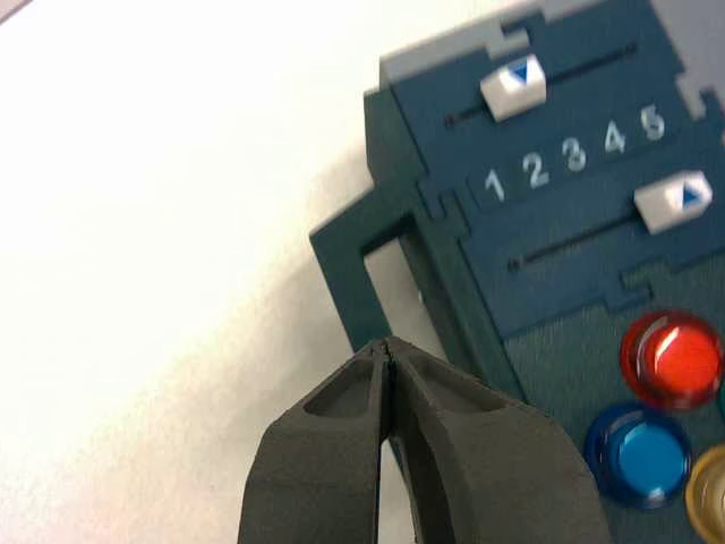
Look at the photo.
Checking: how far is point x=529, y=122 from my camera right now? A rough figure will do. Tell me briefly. In camera coordinates, point x=529, y=122 has a depth of 17 cm.
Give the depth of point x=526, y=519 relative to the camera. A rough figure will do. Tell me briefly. The camera is separated from point x=526, y=519 by 7 cm.
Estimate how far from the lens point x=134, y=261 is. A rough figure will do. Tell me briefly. The camera is separated from point x=134, y=261 by 26 cm.
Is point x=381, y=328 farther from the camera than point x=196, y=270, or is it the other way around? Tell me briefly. For point x=381, y=328 versus point x=196, y=270, the deeper object is point x=196, y=270.
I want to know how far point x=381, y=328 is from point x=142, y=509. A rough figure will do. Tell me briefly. Between point x=381, y=328 and point x=142, y=509, the distance is 17 cm.
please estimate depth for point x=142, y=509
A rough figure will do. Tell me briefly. Looking through the camera, point x=142, y=509 is about 24 cm away.
